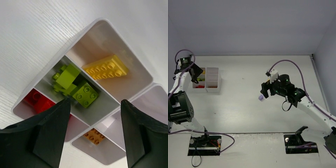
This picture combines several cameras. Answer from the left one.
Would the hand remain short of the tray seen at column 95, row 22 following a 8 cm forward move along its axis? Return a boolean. false
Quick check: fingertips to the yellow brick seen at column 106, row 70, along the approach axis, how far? roughly 6.2 cm
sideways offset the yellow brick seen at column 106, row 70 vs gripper right by 1.5 cm
